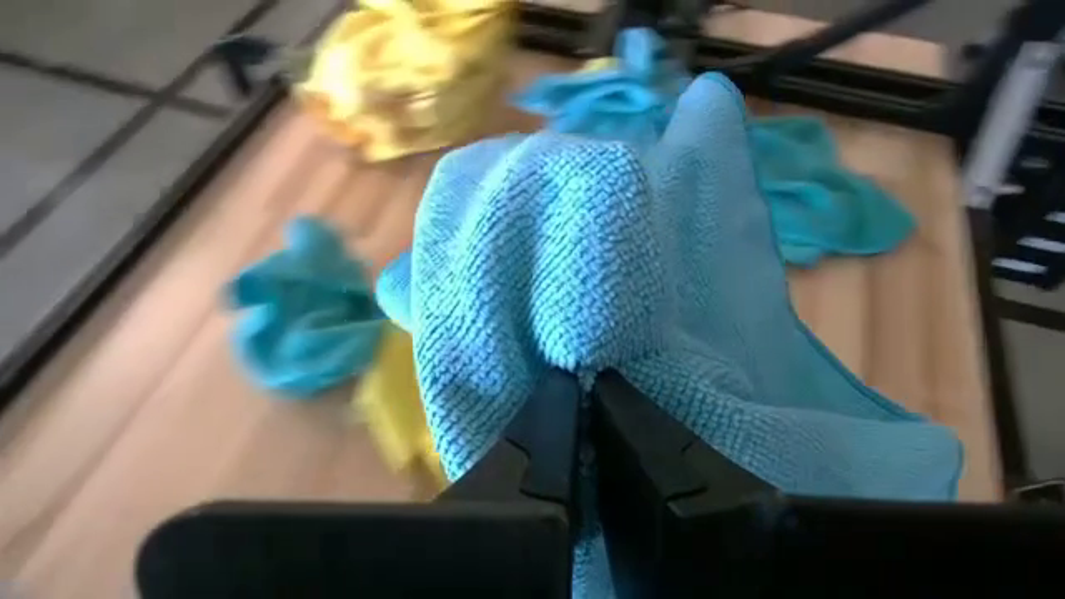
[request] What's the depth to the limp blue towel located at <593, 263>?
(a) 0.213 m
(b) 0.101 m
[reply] (b)
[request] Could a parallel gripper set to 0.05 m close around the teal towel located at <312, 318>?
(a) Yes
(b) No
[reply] (b)
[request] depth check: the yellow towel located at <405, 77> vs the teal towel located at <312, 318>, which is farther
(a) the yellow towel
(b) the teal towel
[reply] (a)
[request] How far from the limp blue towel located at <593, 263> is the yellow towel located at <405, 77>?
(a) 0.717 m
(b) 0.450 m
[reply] (b)
